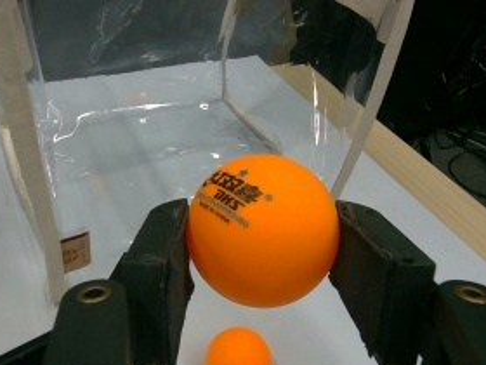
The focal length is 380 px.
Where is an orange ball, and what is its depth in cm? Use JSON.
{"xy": [262, 218], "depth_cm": 7.0}
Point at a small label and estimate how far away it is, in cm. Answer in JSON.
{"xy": [75, 245], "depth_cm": 22.4}
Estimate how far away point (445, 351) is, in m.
0.064
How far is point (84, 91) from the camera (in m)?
0.419
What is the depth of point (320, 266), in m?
0.077
